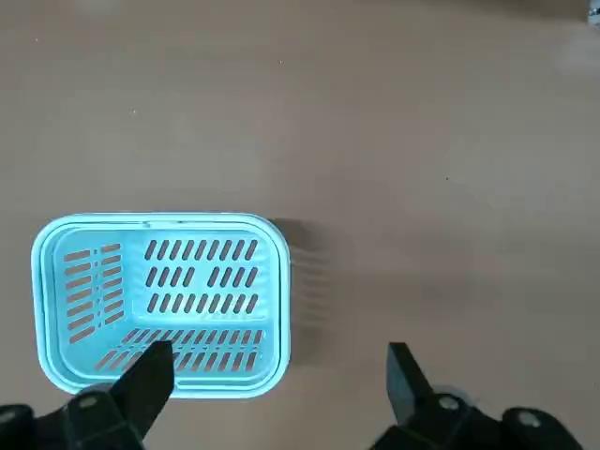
- Figure out whether the spot at pixel (420, 189) or the spot at pixel (414, 376) is nearer the camera.
= spot at pixel (414, 376)
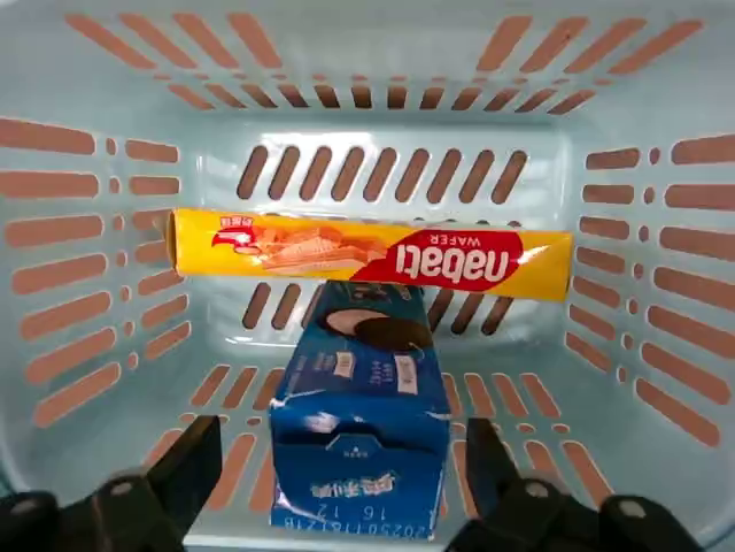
- Figure out whether the spot at pixel (564, 284) or the spot at pixel (142, 512) is nearer the camera.
= spot at pixel (142, 512)
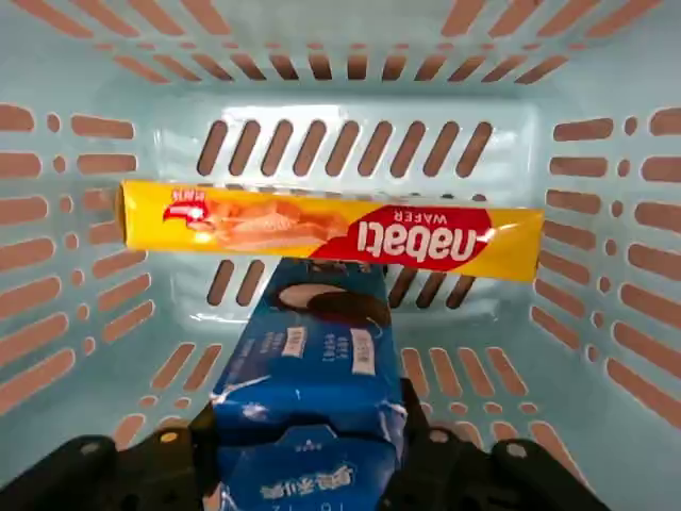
- Figure out whether the spot at pixel (512, 247) or the spot at pixel (121, 480) is nearer the camera.
= spot at pixel (121, 480)
